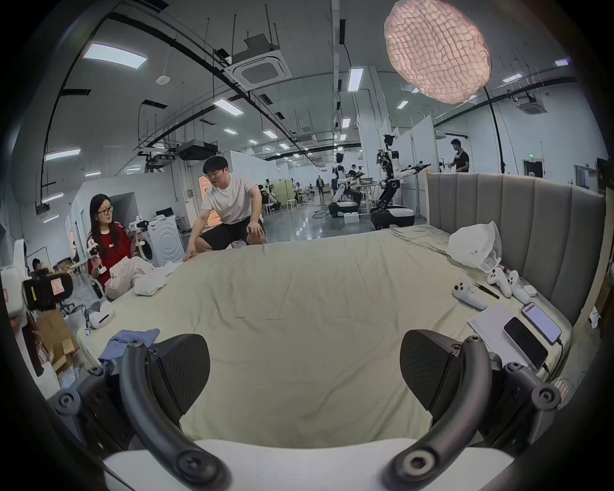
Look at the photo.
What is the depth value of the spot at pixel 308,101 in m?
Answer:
5.63
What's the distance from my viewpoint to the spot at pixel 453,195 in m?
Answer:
0.74
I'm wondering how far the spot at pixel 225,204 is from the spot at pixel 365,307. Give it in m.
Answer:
1.45
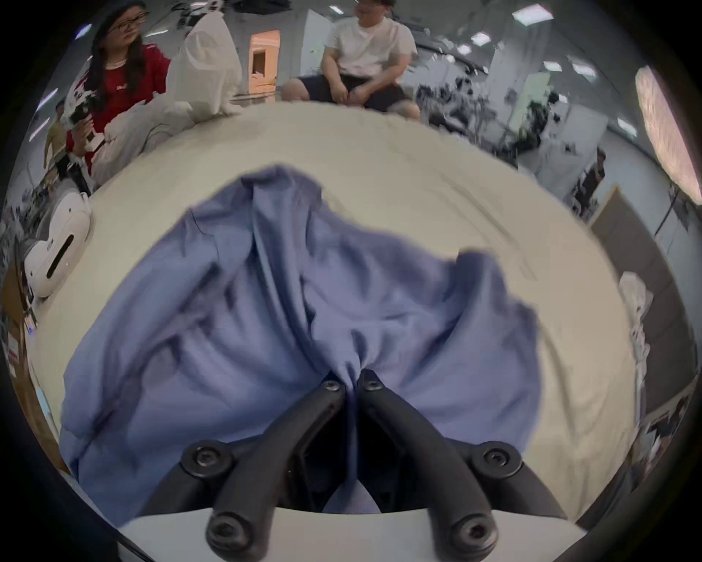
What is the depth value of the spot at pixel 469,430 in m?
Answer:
0.11
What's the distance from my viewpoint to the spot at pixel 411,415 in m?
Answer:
0.06
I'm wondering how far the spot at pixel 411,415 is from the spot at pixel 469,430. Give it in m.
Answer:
0.09
